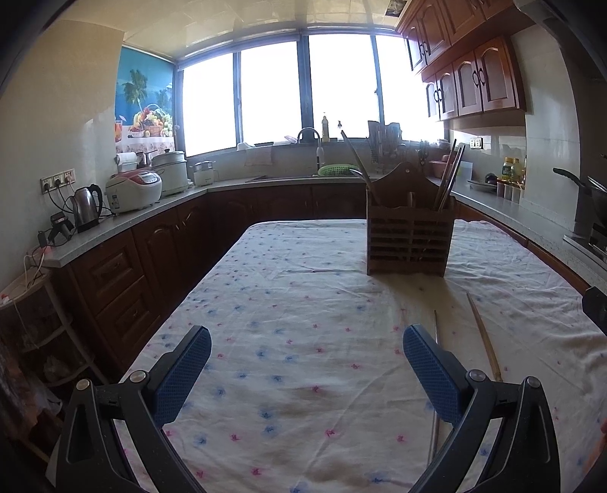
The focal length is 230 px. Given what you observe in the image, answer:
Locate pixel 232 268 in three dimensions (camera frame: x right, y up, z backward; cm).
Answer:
(-14.3, -1.6, -42.8)

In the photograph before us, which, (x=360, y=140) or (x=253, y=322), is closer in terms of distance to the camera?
(x=253, y=322)

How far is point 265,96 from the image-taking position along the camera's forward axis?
5.751ft

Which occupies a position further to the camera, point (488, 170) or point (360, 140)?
point (360, 140)

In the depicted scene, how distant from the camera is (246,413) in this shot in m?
0.167

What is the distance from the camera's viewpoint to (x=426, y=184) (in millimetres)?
354

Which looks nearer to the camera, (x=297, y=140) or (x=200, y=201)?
(x=200, y=201)

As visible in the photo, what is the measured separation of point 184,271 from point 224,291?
103.7 centimetres

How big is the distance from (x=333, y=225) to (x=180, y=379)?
57.4cm

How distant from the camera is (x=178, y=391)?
68mm

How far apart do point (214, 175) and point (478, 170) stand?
2090 mm

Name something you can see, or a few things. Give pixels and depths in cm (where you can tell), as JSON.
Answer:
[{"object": "slatted wooden utensil holder", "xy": [410, 242], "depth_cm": 34.5}, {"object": "kettle", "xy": [87, 206]}]

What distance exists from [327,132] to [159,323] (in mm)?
1780

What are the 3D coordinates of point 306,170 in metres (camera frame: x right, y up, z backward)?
(-0.006, 0.725, -1.800)

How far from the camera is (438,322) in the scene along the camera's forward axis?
25.6cm

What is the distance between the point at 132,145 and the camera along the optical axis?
51.70 inches

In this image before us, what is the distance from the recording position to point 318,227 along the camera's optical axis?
24.13 inches

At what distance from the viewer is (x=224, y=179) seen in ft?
6.258
